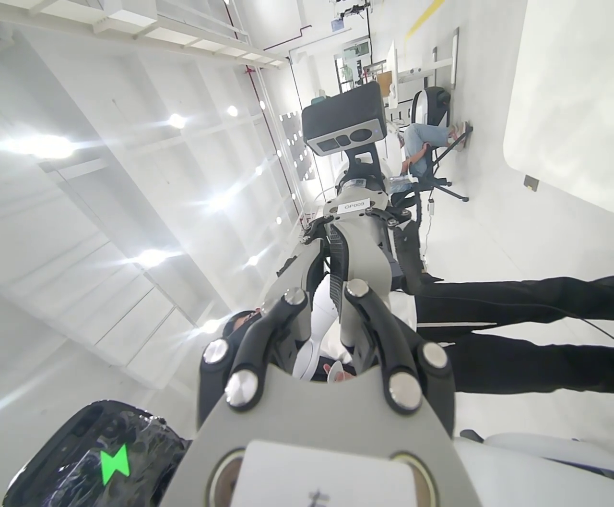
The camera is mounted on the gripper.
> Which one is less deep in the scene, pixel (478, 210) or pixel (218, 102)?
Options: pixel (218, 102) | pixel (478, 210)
pixel (478, 210)
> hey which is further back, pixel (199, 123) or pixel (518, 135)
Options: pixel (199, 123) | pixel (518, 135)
pixel (199, 123)
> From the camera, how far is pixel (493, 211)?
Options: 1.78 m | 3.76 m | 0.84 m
1.78 m
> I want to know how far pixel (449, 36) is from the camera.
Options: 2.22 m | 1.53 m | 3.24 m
2.22 m
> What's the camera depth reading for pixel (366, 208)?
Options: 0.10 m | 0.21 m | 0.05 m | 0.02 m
0.21 m
